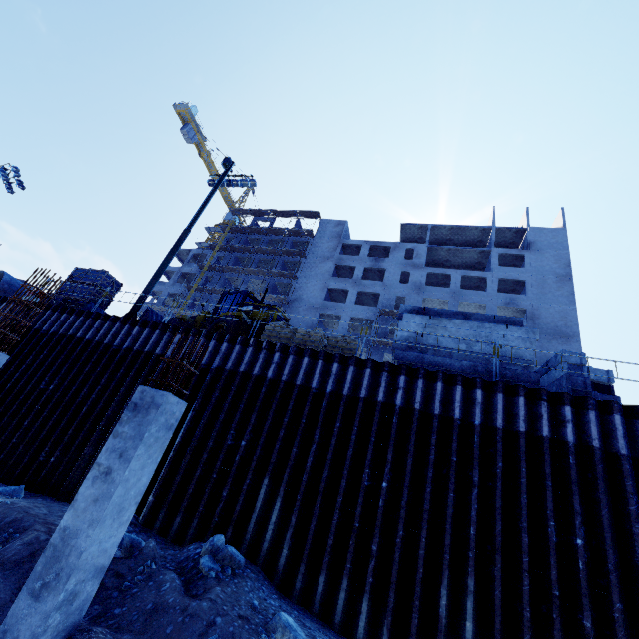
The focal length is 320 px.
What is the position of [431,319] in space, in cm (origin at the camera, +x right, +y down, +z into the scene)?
(378, 2, 1076)

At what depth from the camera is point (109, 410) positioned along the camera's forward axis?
10.5m

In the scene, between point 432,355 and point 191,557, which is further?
point 432,355

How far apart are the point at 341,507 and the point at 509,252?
135 ft

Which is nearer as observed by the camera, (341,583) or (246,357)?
(341,583)

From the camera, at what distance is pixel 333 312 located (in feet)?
131

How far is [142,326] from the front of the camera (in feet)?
40.5

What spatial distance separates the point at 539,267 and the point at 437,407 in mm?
37642

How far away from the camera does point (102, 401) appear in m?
10.8

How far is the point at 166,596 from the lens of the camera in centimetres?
530

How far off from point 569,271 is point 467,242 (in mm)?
12811

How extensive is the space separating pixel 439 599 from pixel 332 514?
8.70 ft

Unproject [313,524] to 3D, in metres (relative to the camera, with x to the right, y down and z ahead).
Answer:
(-0.16, 4.94, 7.69)

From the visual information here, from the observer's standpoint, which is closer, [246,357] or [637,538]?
[637,538]

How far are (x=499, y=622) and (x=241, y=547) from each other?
5.63m

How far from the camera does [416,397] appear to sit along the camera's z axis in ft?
28.8

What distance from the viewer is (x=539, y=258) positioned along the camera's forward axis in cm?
3803

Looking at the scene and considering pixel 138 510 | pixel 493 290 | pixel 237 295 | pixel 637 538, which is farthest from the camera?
pixel 493 290

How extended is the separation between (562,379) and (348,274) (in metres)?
38.0

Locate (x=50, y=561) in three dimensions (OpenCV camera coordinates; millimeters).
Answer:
(-3573, 3215, 4242)

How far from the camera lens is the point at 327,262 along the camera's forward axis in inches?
1751

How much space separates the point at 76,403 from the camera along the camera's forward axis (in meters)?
11.0

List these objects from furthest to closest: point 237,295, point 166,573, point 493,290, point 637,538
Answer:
1. point 493,290
2. point 237,295
3. point 637,538
4. point 166,573
